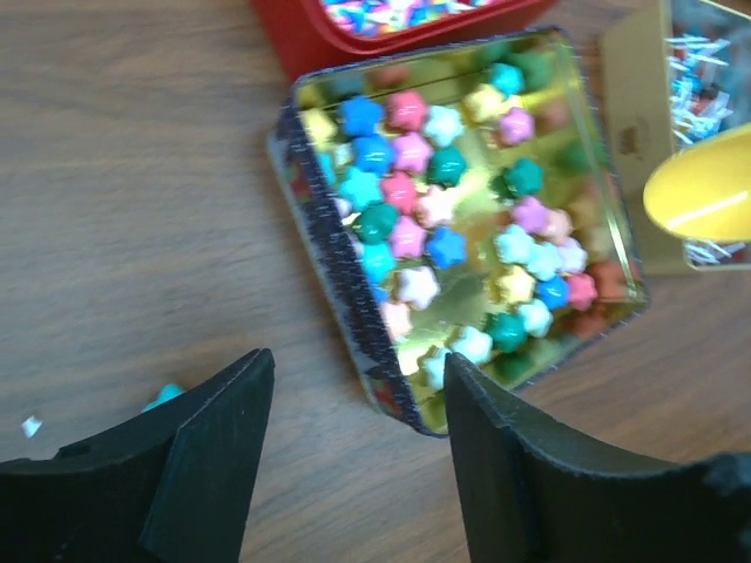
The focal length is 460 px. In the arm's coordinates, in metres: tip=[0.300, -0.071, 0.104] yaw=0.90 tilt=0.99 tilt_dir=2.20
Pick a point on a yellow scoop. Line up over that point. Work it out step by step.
Yellow scoop: pixel (697, 194)
Where the gripper would land: (294, 349)
Offset right in the image ≈ 0.205 m
Offset up in the image ≈ 0.086 m
Image right, in the arm's axes = (cos(yaw), sin(yaw)) = (cos(0.90), sin(0.90)) = (0.622, 0.783)
Image up, in the arm's axes = (-sin(yaw), cos(yaw)) = (-0.783, 0.622)
Move = offset right × image right + offset up × image up = 0.205 × (0.622, 0.783) + 0.086 × (-0.783, 0.622) = (0.060, 0.214) m
Goal = tip + move = (0.300, -0.071) + (0.060, 0.214) = (0.360, 0.143) m
Length of the move = √(0.060² + 0.214²) = 0.222 m
Lined up before moving (within 0.02 m)? 0.222 ≥ 0.02, so no
